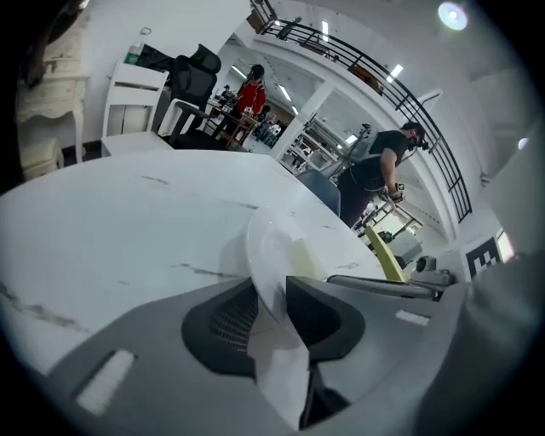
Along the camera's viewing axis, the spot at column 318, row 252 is 8.5in out.
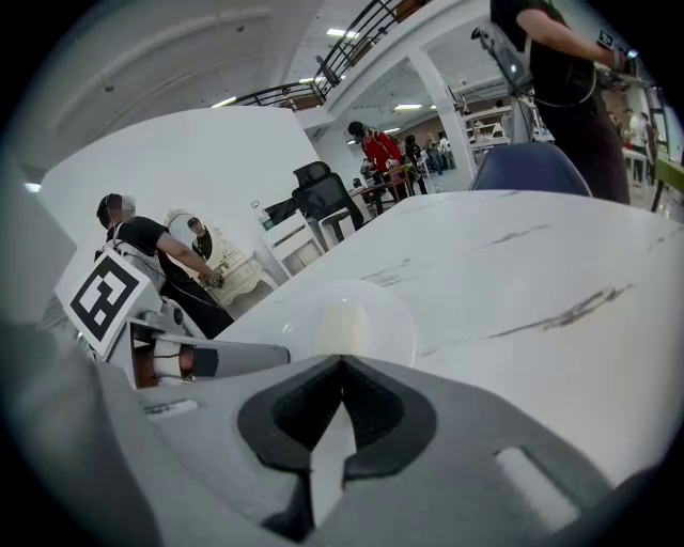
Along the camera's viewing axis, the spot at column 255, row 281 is 50.6in out.
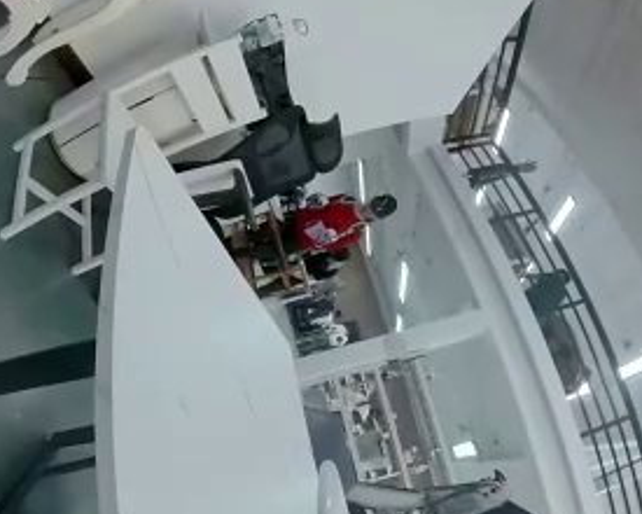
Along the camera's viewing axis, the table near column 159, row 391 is 9.6in out.
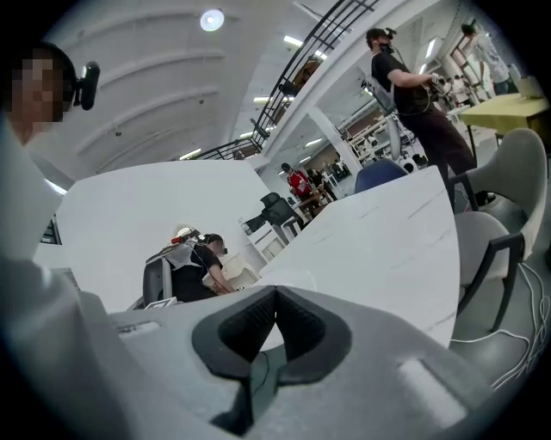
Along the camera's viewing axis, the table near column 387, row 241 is 10.7in out.
